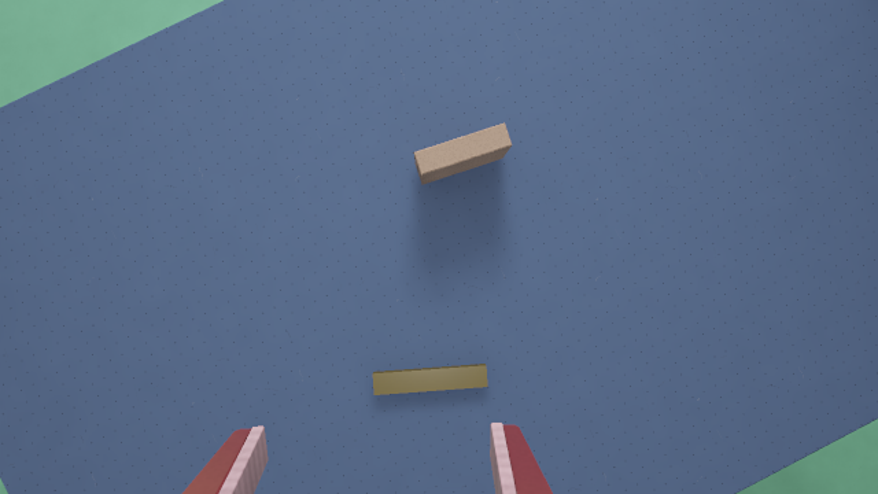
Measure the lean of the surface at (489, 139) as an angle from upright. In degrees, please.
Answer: 90 deg.
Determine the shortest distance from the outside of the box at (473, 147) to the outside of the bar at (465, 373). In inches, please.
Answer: 6 inches.
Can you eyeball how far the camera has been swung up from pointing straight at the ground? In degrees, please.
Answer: 2 deg.
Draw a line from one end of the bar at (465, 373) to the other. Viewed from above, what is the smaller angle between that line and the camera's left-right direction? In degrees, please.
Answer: 4 deg.
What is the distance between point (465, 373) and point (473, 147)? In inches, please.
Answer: 7 inches.
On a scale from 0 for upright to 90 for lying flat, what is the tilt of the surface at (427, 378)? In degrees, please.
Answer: 89 deg.
